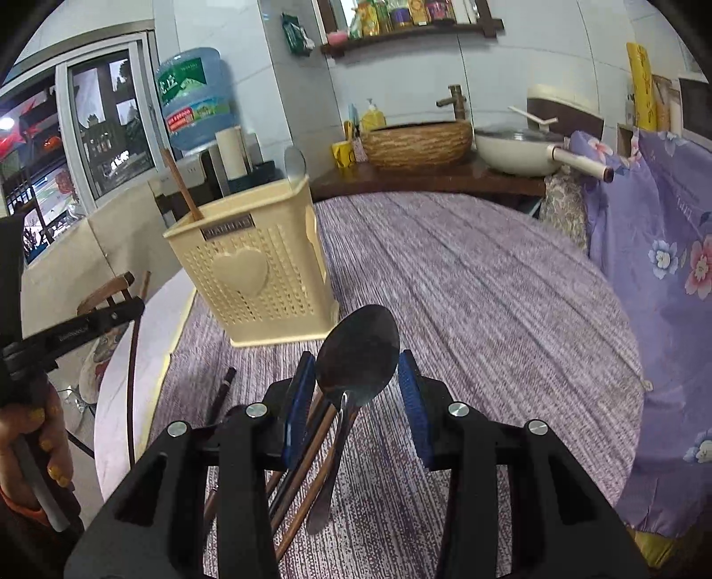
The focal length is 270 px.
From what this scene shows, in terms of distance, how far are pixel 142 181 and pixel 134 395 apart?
3.090 ft

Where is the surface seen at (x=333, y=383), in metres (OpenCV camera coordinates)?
(-0.010, 0.042, 0.116)

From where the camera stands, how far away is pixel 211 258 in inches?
8.86

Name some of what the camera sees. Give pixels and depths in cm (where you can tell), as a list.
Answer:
- metal spoon (358, 352): 11.8 cm
- brown chopstick (180, 185): 24.2 cm
- spoon bowl (295, 165)

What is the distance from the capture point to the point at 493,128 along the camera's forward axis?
627mm

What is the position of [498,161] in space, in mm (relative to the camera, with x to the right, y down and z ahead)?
(386, -344, 611)

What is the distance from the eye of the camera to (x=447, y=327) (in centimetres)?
26.1

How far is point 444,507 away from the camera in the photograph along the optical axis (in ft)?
0.422

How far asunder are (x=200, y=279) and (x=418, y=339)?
0.222m

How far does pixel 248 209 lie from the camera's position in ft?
0.643

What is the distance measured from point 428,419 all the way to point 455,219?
44.1cm

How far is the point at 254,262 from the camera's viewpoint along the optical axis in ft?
0.747

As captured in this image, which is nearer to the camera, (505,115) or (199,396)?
(199,396)

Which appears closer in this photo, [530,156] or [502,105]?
[530,156]

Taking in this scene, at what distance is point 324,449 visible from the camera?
0.603 ft

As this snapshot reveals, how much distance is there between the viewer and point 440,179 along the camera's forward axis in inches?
26.81

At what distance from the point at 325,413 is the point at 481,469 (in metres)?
0.177
